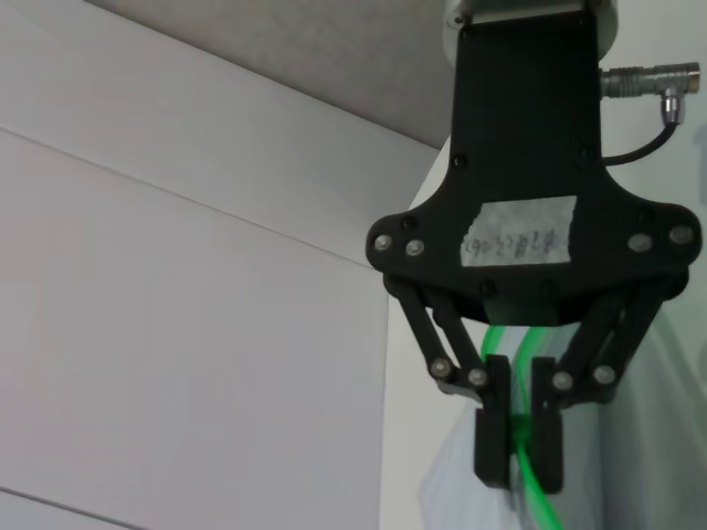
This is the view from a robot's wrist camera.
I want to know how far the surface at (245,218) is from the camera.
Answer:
about 75.1 cm
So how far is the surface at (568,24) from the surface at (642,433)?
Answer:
about 17.6 cm
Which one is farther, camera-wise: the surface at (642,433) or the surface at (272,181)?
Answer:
the surface at (272,181)
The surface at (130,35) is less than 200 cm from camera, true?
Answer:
yes
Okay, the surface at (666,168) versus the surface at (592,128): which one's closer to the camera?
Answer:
the surface at (592,128)
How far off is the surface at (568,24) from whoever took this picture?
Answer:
about 21.6 cm
